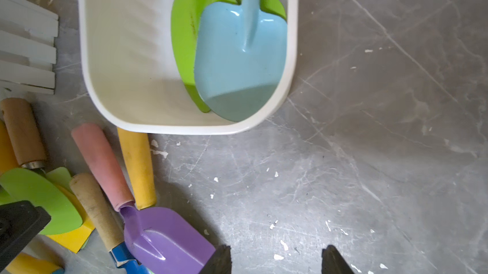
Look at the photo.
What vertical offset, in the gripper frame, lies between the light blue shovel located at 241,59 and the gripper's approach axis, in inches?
Up: 3.0 in
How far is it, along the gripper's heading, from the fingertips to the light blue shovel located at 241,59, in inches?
4.7 in
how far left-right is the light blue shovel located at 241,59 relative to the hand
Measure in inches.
Left: 1.1 in
